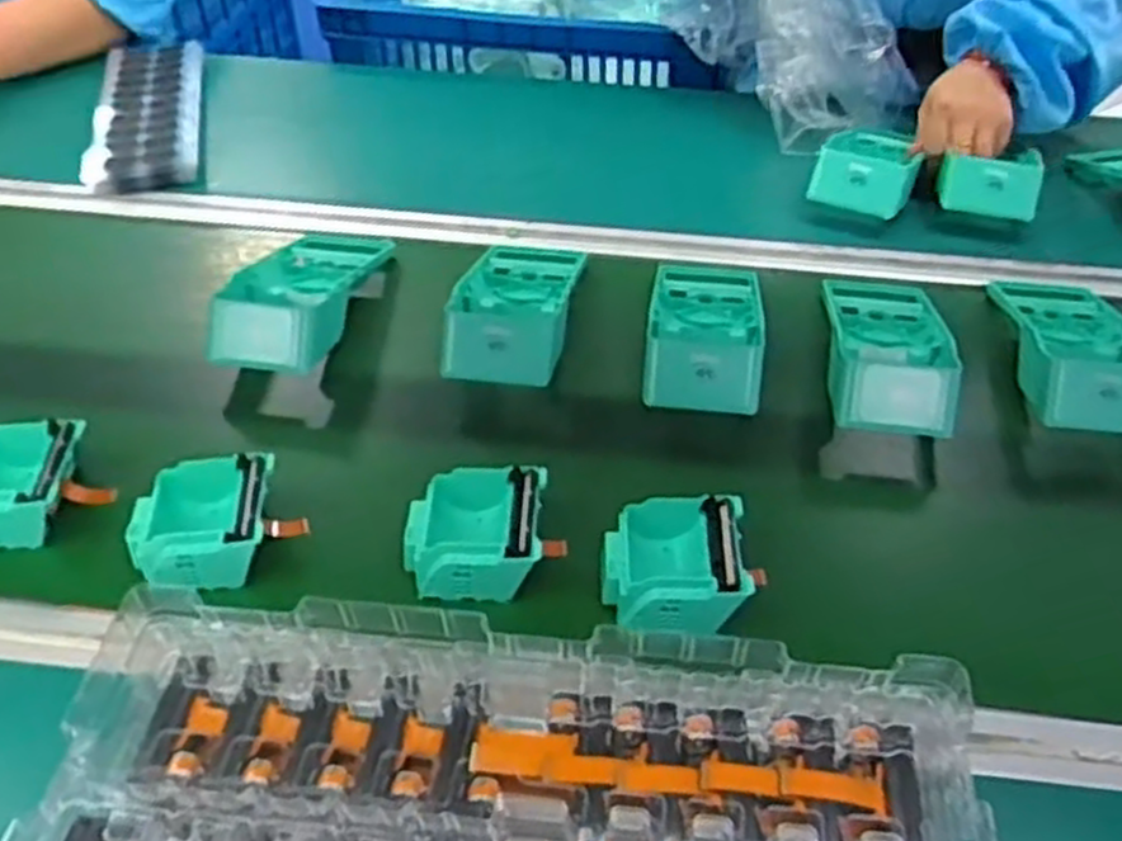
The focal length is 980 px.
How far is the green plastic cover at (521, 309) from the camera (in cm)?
74.4
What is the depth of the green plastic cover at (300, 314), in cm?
75.5
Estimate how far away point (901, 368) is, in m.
0.71
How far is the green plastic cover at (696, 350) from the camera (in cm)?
73.8
